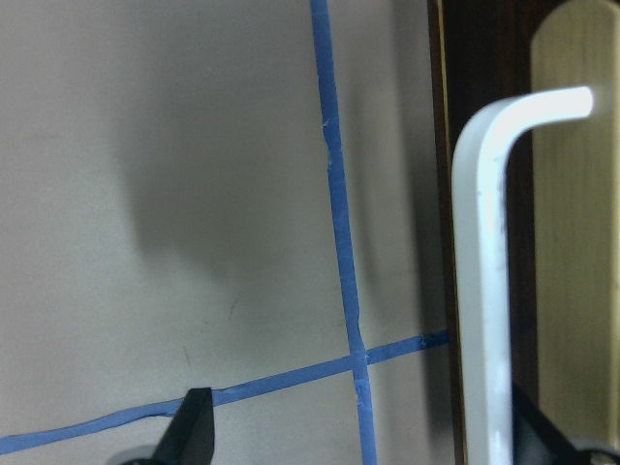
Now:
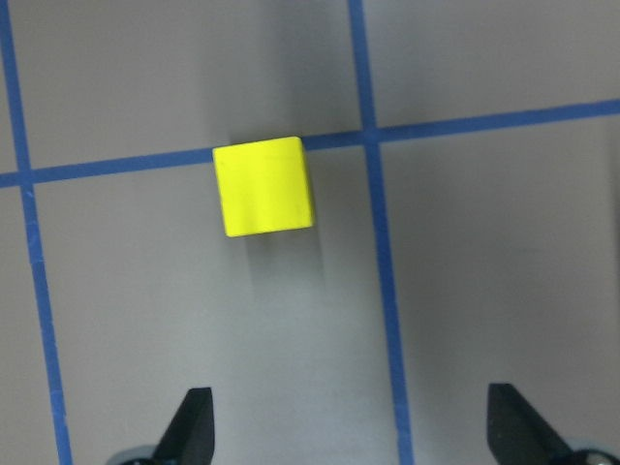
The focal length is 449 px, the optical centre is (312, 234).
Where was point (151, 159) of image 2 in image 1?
out of view
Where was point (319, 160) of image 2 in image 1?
out of view
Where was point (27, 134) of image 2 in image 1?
out of view
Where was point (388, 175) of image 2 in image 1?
out of view
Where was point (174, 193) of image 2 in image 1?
out of view
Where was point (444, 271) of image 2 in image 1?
out of view
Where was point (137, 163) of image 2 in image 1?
out of view
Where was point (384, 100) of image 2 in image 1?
out of view
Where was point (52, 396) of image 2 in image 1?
out of view
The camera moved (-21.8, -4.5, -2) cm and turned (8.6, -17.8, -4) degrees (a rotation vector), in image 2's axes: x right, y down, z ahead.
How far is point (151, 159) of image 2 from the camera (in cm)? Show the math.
In image 1: out of view, so can't triangulate
Estimated depth ≈ 29.0 cm
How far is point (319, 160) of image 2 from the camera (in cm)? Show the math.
In image 1: out of view, so can't triangulate
Estimated depth ≈ 28.3 cm
